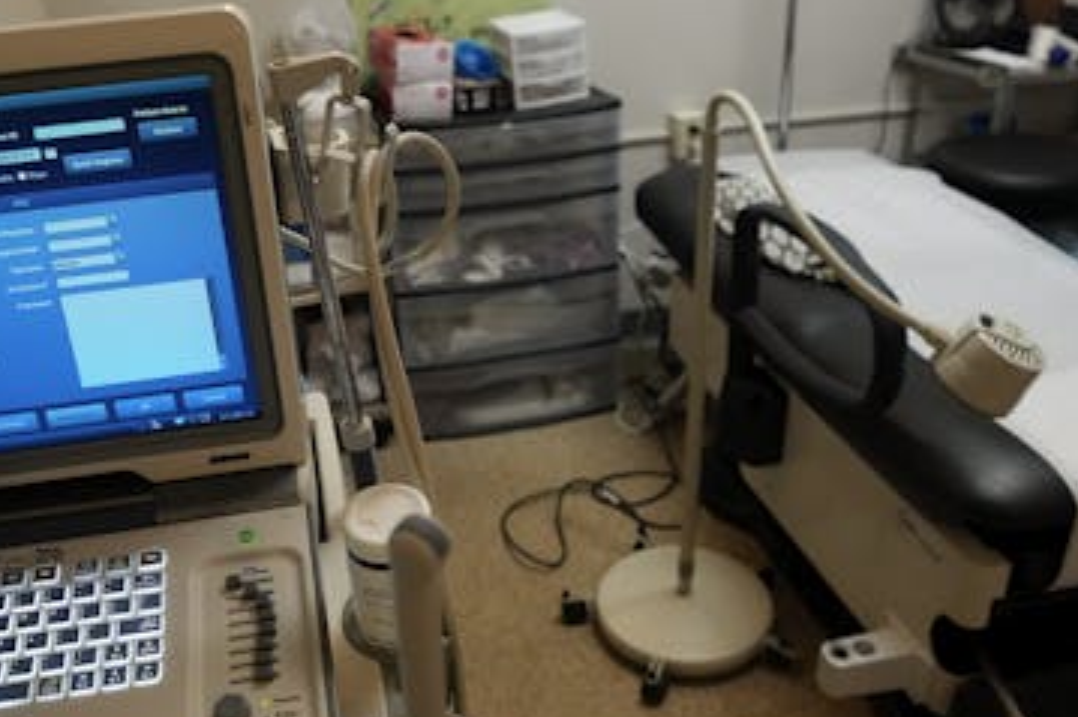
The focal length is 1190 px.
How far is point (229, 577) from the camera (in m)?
0.895
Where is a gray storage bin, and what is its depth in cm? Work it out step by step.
Location: (505, 319)
Edges: (397, 334), (617, 301)
Size in pixels = sqrt((617 - 397)^2 + (334 - 301)^2) = 222 px
Real size ≈ 45.6 cm
Distance = focal length * real size / size in pixels = 1190 * 45.6 / 222 = 244.4 cm
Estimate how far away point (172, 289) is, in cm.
91.0
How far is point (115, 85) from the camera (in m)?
0.848
